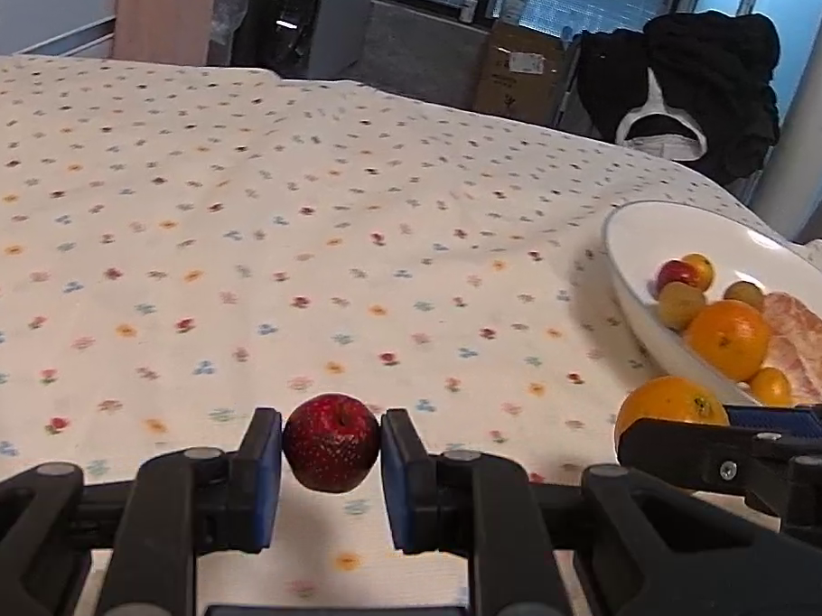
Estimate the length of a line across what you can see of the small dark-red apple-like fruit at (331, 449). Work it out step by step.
Actual span ≈ 2.3 cm
Edge pixels: (331, 394), (331, 492)
Apparent span = 492 − 394 = 98 px
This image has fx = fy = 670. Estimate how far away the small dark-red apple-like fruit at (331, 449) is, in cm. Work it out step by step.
Distance from the camera = focal length × actual span ÷ apparent span = 670 × 2.3 ÷ 98 = 15.7 cm
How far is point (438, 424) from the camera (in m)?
0.251
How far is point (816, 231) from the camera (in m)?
1.087
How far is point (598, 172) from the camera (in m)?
0.518
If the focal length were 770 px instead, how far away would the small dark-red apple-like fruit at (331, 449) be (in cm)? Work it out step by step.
Distance from the camera = focal length × actual span ÷ apparent span = 770 × 2.3 ÷ 98 = 18.1 cm
